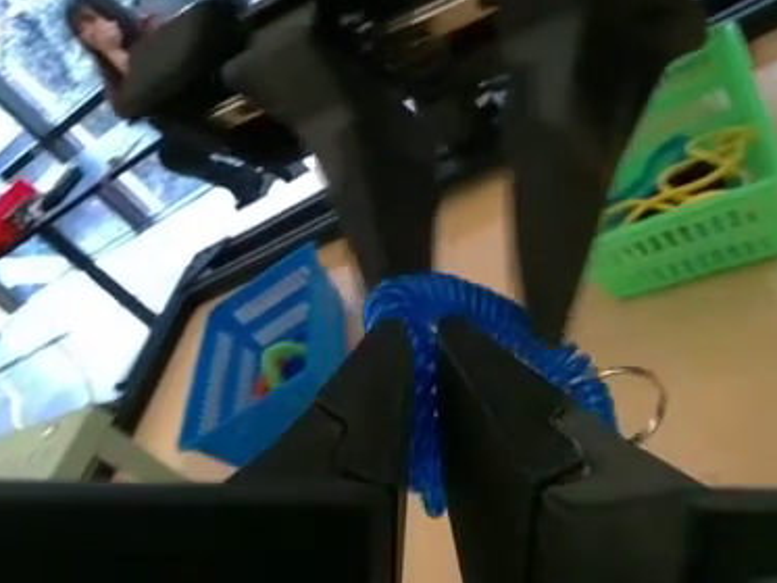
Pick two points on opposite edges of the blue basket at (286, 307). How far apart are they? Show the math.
Real span ≈ 15.0 cm
Edges: (180, 438), (332, 286)
Span in the image = sqrt((332 - 180)^2 + (438 - 286)^2) = 215 px
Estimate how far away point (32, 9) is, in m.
3.350
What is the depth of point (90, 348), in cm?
332.2
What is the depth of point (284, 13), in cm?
16.9
